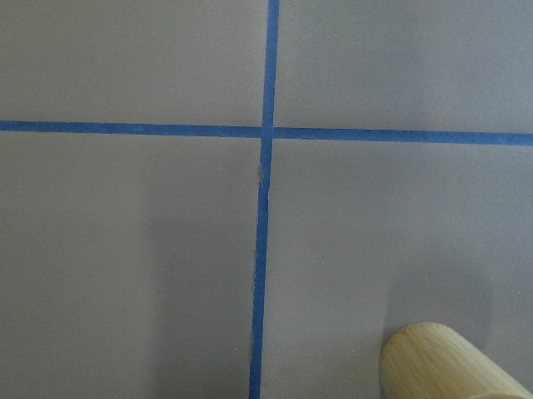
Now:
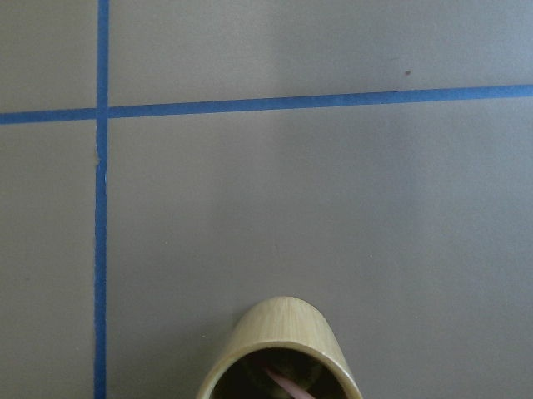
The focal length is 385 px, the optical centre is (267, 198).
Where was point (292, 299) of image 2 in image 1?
[447, 329]
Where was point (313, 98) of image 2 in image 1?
[476, 134]
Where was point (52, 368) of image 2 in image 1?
[212, 364]
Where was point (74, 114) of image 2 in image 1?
[241, 132]
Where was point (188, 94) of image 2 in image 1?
[352, 121]
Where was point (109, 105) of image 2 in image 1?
[274, 125]
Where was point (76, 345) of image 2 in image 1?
[234, 346]
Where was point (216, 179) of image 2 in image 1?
[373, 206]
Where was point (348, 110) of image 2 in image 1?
[510, 150]
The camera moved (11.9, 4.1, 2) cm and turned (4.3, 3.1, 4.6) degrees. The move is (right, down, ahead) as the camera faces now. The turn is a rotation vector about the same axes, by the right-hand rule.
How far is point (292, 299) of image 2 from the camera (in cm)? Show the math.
In image 1: (447, 329)
Lens distortion: small
Corrected for the turn = (447, 329) rotated by (-4.3, -3.1, -4.6) degrees = (438, 344)
Disparity in x = 438 − 292 = 146 px
Pixels from centre = 438 − 267 = 171 px
Depth = (focal length × move right − pixels from centre × move ahead) ÷ disparity = (385 × 11.9 − 171 × 2) ÷ 146 = (4581.5 − 342) ÷ 146 = 4239.5 ÷ 146 = 29.0 cm
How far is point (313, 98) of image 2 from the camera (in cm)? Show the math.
In image 1: (476, 134)
Lens distortion: small
Corrected for the turn = (476, 134) rotated by (-4.3, -3.1, -4.6) degrees = (443, 150)
Disparity in x = 443 − 313 = 130 px
Pixels from centre = 443 − 267 = 176 px
Depth = (focal length × move right − pixels from centre × move ahead) ÷ disparity = (385 × 11.9 − 176 × 2) ÷ 130 = (4581.5 − 352) ÷ 130 = 4229.5 ÷ 130 = 32.5 cm
